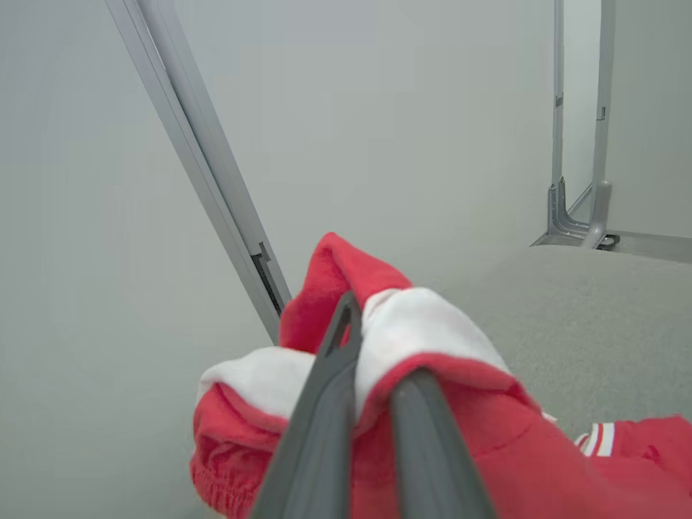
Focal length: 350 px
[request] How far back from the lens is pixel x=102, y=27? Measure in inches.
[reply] Approximately 15.9 in.
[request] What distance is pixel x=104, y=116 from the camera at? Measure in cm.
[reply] Close to 41.9 cm.
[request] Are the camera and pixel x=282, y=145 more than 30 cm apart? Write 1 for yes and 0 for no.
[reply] 1
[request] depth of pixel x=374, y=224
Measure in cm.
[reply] It's roughly 70.0 cm from the lens.
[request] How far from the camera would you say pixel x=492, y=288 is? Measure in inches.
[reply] The depth is 20.7 in.
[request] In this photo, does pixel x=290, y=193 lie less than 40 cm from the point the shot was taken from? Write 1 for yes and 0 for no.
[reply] 0
